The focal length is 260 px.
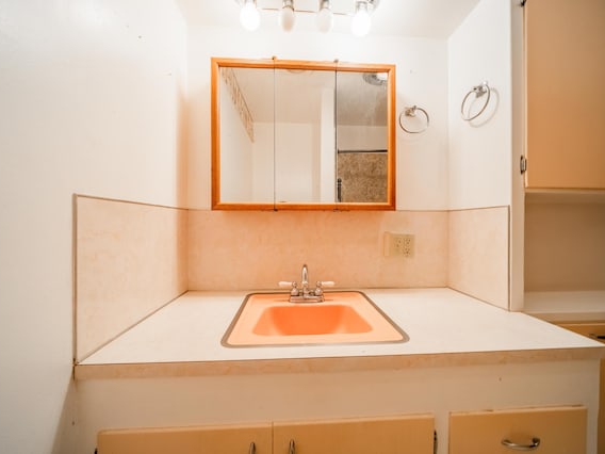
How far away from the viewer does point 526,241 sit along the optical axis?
116 cm

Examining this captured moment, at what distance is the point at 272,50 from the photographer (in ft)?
3.82

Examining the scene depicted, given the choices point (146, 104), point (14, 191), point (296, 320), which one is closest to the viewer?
point (14, 191)

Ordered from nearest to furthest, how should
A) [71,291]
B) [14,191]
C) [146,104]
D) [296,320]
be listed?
1. [14,191]
2. [71,291]
3. [146,104]
4. [296,320]

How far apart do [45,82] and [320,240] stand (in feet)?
3.10

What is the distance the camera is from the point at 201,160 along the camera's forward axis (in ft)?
3.82

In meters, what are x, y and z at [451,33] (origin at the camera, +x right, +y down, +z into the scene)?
(0.69, -0.89, 1.18)

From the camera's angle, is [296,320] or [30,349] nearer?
[30,349]

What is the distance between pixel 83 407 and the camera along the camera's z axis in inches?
22.6

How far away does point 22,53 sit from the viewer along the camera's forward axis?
45cm

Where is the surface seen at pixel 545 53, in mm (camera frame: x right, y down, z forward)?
(815, -578, 849)

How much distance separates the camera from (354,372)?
605 millimetres

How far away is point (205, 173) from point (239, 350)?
0.81 meters

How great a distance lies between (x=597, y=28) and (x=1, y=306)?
5.68 ft

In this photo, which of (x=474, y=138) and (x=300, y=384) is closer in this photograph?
(x=300, y=384)

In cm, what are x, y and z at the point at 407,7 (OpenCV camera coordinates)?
(43, -88, 104)

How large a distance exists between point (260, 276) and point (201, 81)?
35.5 inches

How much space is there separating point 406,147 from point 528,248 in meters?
0.72

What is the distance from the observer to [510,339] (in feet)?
2.19

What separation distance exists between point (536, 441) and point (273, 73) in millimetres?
1455

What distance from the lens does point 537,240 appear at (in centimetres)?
117

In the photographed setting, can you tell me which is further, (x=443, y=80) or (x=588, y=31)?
(x=443, y=80)

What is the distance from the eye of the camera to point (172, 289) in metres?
1.02
